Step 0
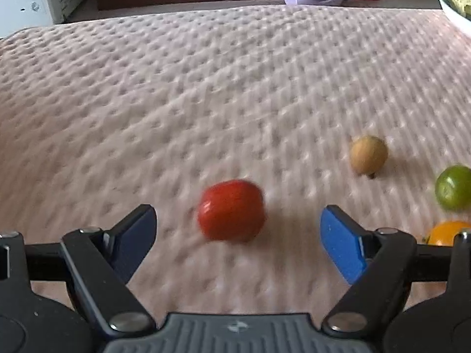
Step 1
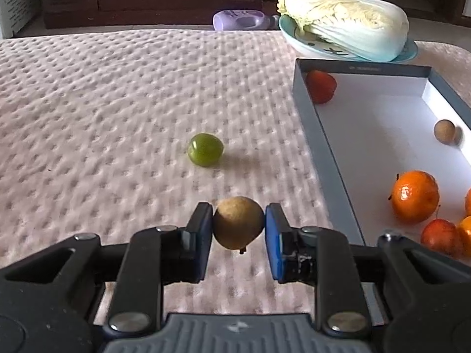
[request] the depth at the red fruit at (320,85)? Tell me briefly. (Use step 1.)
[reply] Close to 37.8 cm.
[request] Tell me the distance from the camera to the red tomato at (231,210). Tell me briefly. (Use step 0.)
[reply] 17.5 cm.
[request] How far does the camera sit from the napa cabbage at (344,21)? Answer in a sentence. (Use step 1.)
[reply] It's 46.6 cm away.
